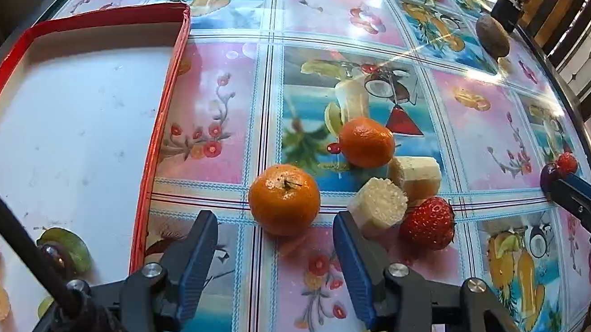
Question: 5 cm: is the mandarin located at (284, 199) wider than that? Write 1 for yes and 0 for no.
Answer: 0

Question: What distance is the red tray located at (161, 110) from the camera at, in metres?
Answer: 0.144 m

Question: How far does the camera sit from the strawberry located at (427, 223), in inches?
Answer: 5.1 in

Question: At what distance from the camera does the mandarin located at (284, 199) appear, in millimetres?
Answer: 126 mm

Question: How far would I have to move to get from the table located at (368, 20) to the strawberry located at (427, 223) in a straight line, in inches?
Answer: 8.5 in

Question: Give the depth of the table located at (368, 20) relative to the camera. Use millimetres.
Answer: 258 mm

